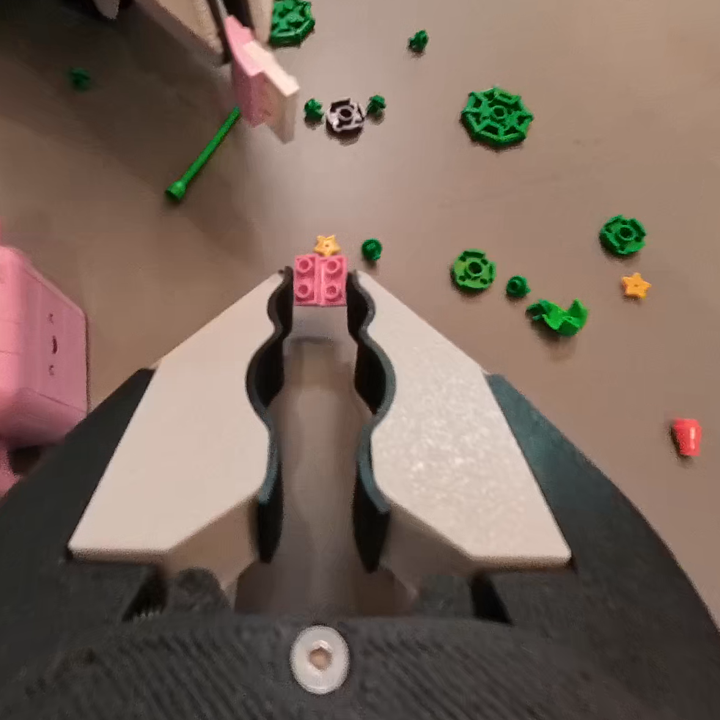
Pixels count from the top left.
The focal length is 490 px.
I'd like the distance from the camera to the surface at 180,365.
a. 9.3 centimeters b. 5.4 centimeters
a
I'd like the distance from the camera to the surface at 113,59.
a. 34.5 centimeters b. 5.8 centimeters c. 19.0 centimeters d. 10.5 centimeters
c
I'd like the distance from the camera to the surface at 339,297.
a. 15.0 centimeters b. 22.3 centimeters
a
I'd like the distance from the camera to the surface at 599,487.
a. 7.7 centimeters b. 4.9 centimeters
a
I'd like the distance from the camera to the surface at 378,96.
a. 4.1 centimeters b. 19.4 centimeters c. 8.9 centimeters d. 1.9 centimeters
b
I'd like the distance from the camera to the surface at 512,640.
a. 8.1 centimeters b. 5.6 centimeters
b
